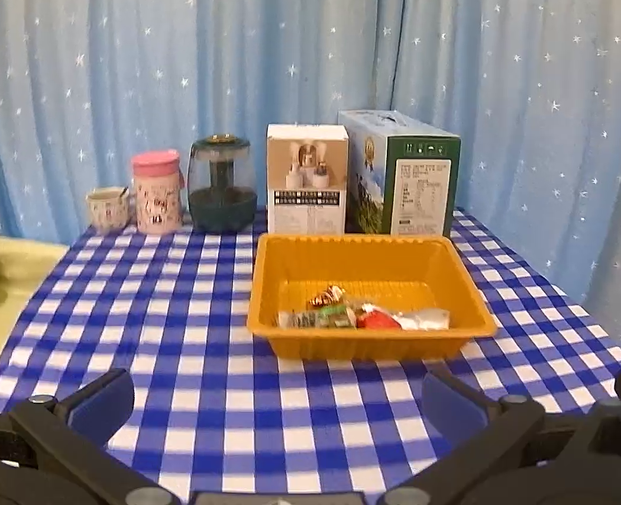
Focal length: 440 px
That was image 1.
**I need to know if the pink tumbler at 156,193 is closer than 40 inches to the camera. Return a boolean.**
true

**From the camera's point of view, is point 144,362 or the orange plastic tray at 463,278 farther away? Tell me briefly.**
The orange plastic tray at 463,278 is farther.

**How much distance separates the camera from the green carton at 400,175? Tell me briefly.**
Estimated at 25.7 inches.

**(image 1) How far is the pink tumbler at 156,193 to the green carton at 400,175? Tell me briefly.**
That's roughly 16.6 inches.

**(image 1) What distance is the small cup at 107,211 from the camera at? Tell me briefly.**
Around 29.6 inches.

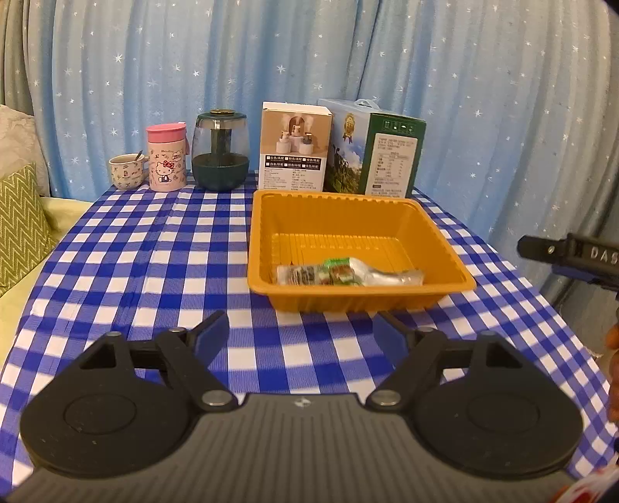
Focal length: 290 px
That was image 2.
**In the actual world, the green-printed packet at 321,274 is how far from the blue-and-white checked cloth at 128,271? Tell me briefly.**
Straight line: 10.3 inches.

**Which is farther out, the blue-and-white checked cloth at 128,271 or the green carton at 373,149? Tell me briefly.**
Looks like the green carton.

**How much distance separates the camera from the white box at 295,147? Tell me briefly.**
I'd say 21.1 inches.

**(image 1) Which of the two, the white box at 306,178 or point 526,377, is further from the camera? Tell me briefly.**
The white box at 306,178, it's more distant.

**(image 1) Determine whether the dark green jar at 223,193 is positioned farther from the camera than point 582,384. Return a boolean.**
true

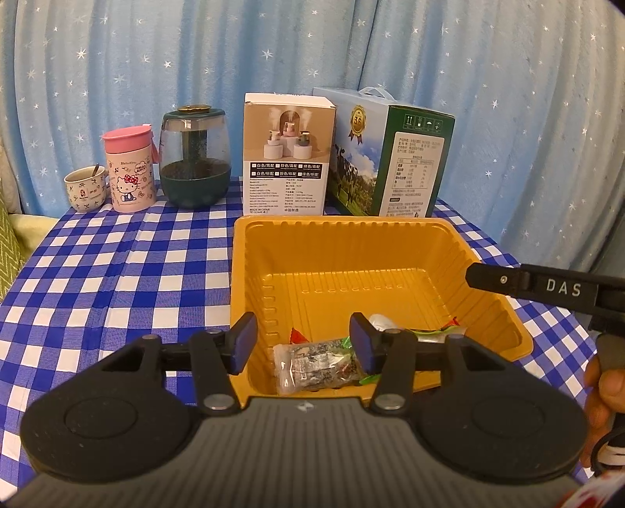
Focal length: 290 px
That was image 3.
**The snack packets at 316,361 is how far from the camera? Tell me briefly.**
Its depth is about 8.2 inches.

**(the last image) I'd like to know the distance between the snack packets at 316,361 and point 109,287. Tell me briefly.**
Approximately 10.2 inches.

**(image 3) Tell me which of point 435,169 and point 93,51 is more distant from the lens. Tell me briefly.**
I'd go with point 93,51.

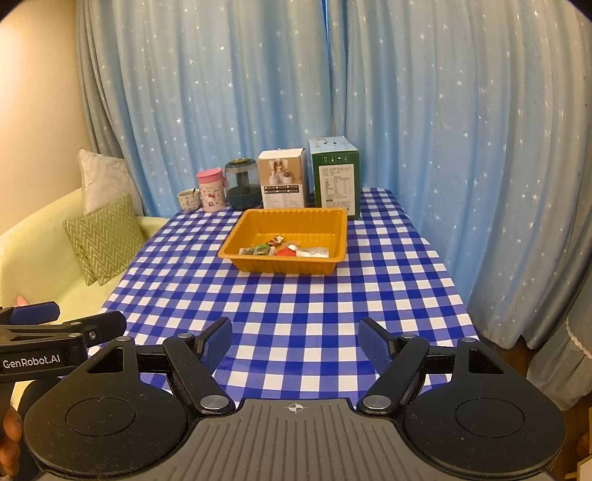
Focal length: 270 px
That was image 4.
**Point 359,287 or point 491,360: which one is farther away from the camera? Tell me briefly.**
Point 359,287, I'd say.

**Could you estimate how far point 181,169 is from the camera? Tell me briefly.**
About 50.5 inches from the camera.

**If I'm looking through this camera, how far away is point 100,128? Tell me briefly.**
Roughly 51.6 inches.

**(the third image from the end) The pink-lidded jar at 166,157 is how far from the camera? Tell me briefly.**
About 21.1 inches.

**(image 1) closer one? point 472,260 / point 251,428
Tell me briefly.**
That's point 251,428.

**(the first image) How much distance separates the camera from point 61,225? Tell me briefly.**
That's 47.8 inches.

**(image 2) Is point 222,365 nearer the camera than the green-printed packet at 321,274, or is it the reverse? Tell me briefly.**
Point 222,365 sits closer.

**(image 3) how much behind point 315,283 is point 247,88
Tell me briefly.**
About 12.2 inches further away.

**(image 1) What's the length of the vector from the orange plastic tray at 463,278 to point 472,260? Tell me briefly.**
I'd say 7.9 inches.

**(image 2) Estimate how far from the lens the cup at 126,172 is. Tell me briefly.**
The cup at 126,172 sits about 20.9 inches away.

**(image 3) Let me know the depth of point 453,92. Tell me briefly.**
24.0 inches from the camera.

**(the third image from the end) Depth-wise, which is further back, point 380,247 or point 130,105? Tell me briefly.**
Point 130,105 sits farther back.

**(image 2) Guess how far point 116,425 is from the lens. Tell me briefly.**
Approximately 1.7 inches.

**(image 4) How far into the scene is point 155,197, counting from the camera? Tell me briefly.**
It's 57.8 inches away.

